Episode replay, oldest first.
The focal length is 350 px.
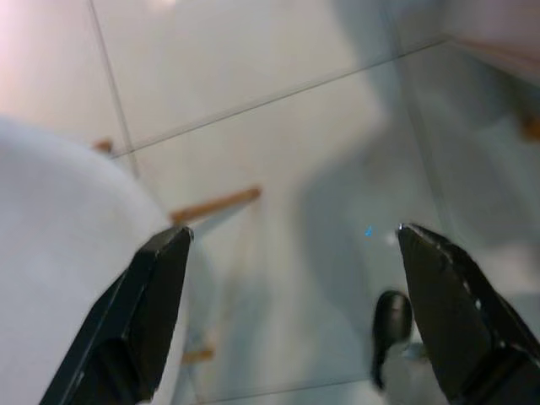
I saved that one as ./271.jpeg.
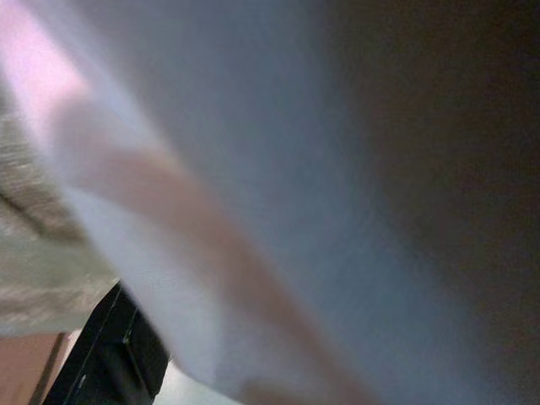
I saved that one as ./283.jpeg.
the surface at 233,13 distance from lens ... 58 mm
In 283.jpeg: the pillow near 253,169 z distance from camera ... 56 mm
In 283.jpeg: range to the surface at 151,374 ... 80 mm
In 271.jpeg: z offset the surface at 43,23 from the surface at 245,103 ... 108 mm
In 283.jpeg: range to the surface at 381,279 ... 62 mm
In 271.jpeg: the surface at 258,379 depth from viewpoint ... 806 mm
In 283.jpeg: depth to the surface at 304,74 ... 53 mm
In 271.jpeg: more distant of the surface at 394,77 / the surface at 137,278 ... the surface at 394,77
